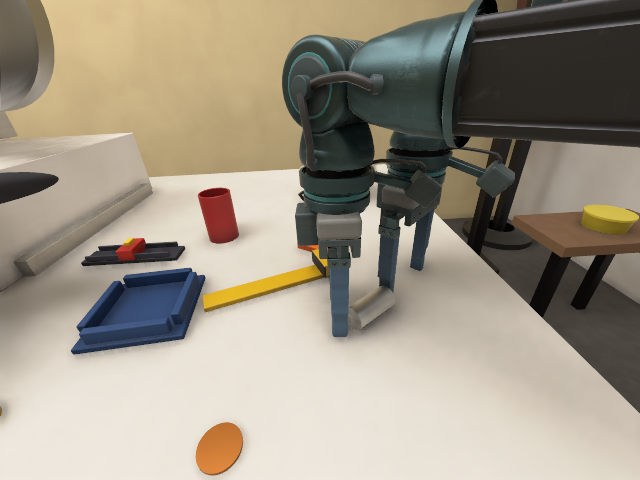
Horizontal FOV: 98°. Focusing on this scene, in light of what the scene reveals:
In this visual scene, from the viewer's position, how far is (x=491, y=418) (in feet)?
0.767

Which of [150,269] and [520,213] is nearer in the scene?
[150,269]

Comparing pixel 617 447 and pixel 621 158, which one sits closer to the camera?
pixel 617 447

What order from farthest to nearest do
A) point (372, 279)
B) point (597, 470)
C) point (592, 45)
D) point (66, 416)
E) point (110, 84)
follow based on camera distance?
point (110, 84)
point (372, 279)
point (66, 416)
point (597, 470)
point (592, 45)

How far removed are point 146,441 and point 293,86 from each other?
30.5 centimetres

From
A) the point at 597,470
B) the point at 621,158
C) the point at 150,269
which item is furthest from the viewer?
the point at 621,158

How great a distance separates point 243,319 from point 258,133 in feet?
5.824

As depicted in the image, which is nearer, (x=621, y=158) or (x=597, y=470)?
(x=597, y=470)

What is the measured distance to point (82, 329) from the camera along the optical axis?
1.011 feet

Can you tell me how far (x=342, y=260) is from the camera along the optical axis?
10.17 inches

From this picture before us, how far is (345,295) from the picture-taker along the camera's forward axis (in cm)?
28.0

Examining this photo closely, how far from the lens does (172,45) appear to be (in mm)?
1629

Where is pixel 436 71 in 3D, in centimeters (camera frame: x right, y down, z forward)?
(6.2, -9.0, 14.7)

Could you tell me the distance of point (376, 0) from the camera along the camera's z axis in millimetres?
1573

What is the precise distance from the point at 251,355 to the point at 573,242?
3.725ft

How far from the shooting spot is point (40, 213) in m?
0.486

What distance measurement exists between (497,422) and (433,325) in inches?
4.26

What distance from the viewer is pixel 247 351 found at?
30.4 cm

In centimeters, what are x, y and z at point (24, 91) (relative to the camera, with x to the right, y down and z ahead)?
(-46.4, -23.3, 43.6)

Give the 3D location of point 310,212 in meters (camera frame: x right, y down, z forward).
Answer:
(-0.009, -0.026, 0.264)

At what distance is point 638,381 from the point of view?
3.347 feet

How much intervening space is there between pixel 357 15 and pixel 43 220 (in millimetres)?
1823

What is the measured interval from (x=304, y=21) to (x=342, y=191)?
1.841 meters
